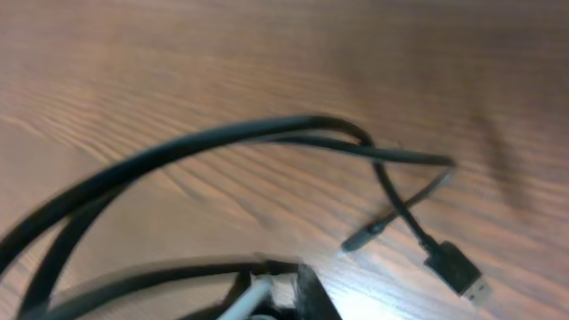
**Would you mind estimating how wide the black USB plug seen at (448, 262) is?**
About 20 mm

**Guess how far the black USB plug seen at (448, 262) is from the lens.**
About 218 mm

